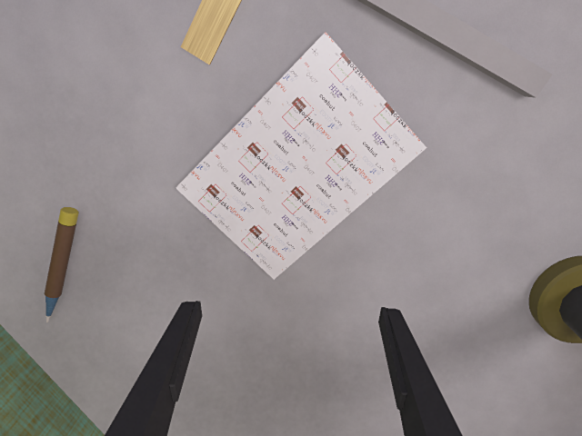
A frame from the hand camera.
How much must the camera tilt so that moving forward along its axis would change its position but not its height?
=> 71 degrees.
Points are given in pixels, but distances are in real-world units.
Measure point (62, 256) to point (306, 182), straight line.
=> 10.2 in.
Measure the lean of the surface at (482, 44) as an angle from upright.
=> 90 degrees.
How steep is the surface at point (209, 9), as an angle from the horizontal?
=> 0 degrees.
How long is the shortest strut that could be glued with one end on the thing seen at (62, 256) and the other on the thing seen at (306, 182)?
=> 4.2 in.
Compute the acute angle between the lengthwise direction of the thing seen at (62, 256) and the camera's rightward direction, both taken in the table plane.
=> 69 degrees.
